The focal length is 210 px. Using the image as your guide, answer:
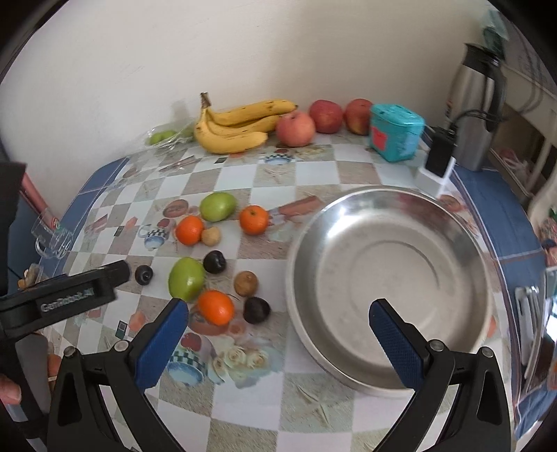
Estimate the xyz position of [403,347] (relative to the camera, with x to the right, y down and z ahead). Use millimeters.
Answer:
(51, 44, 67)

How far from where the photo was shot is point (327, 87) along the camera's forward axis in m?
0.39

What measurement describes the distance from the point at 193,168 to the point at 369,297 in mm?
379

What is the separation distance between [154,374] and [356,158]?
0.38m

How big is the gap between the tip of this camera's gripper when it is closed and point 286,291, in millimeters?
58

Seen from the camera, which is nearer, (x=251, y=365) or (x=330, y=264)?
(x=251, y=365)

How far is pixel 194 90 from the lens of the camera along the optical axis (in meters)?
0.41

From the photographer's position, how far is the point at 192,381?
0.17m

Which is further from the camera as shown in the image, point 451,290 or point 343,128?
point 343,128

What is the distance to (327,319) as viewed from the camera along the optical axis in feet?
0.64

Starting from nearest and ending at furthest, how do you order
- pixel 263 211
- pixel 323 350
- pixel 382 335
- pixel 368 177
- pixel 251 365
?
pixel 382 335
pixel 323 350
pixel 251 365
pixel 263 211
pixel 368 177

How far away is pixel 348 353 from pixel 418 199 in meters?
0.20

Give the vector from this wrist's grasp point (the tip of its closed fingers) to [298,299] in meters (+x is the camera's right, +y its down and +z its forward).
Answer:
(0.018, 0.018, 0.056)

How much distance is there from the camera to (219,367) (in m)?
0.18

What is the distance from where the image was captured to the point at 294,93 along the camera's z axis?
0.41 metres

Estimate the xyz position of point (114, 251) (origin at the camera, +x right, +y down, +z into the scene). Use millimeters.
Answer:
(-290, 23, 298)

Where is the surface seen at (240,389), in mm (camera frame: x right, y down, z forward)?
(-35, 143, 164)

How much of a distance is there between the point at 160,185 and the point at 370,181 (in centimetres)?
38.9

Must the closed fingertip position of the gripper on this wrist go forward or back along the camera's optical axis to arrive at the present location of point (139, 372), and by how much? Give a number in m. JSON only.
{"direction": "back", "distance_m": 0.076}

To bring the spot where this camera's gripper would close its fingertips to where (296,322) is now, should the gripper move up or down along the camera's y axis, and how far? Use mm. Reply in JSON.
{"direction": "down", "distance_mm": 33}

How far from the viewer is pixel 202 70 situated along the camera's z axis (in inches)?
14.46

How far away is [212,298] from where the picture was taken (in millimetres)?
191

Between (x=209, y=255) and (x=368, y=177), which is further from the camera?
(x=368, y=177)

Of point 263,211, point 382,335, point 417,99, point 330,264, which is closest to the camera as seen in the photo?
point 382,335

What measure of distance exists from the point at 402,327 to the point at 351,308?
0.417 feet

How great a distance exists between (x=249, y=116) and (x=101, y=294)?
16.35 inches

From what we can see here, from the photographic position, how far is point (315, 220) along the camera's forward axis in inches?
9.00
